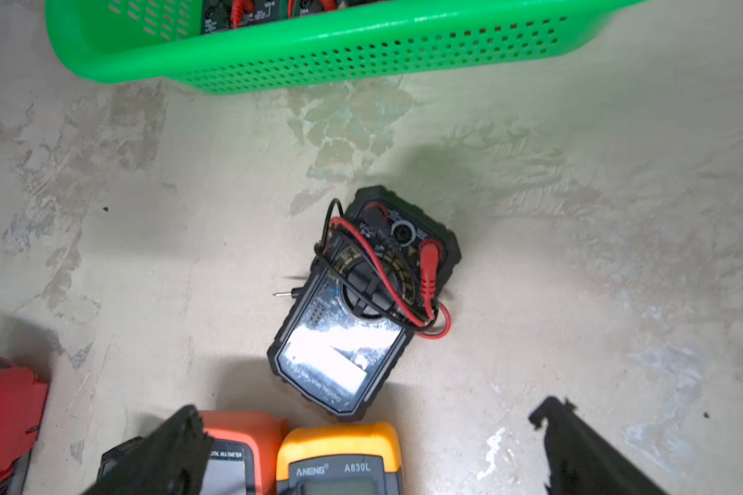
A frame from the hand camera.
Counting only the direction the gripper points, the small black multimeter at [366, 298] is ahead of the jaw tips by 3 inches.
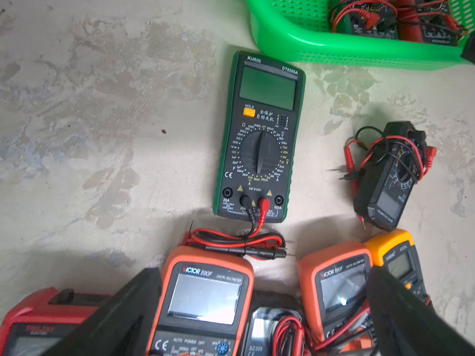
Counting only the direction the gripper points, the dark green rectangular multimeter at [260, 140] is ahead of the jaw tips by 6 inches.
